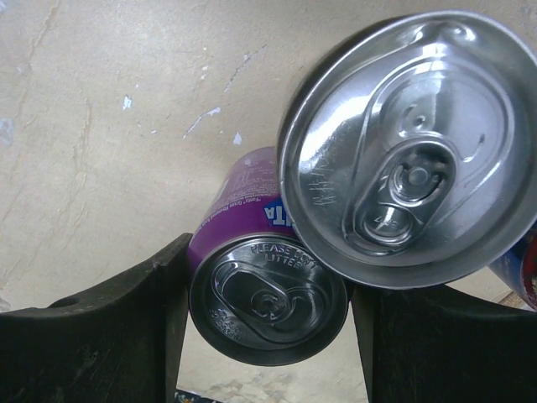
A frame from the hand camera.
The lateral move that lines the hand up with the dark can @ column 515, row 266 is 2.9 inches right.
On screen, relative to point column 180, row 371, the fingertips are higher.
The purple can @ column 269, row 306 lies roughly 1.6 inches from the fingertips.
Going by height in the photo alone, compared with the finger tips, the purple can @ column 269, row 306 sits lower.
